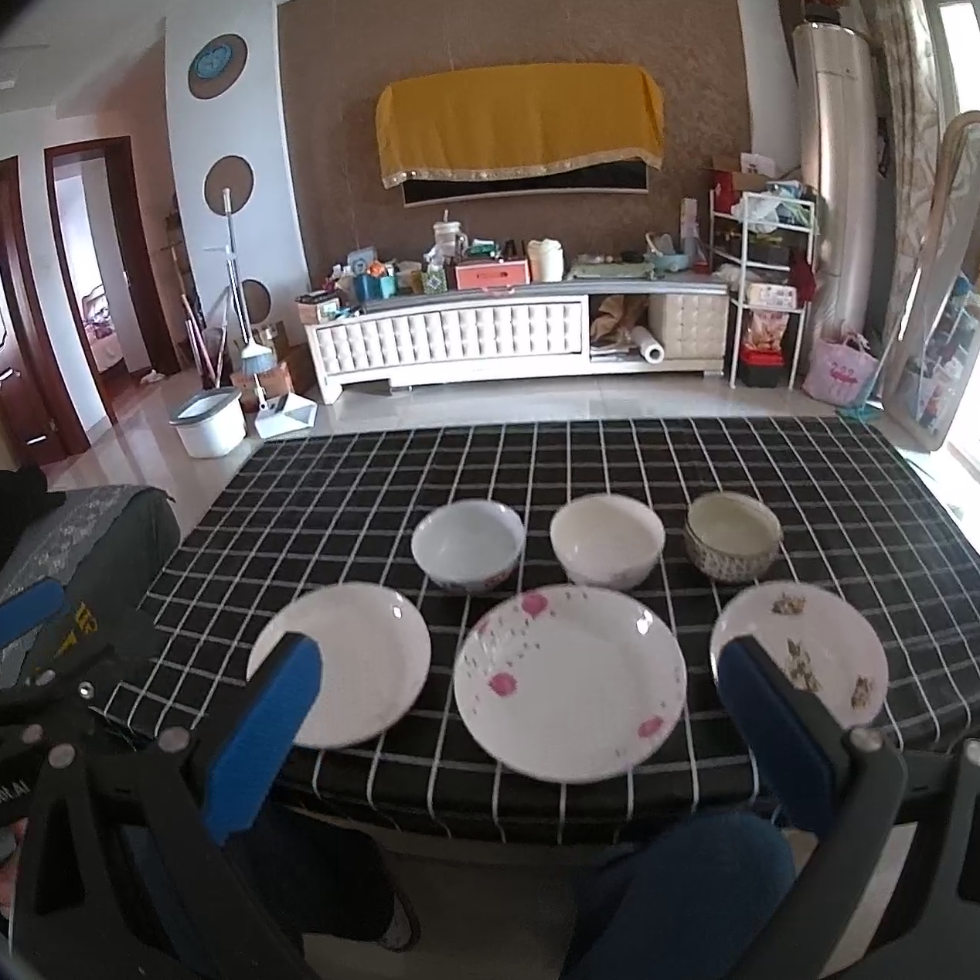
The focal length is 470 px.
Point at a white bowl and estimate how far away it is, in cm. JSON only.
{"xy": [605, 538], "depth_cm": 49.9}
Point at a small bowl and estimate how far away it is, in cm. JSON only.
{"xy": [734, 535], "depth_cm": 44.9}
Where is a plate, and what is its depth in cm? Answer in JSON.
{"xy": [566, 678], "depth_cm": 38.6}
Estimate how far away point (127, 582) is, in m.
0.645
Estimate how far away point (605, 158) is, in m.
1.550
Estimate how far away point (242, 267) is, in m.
1.876
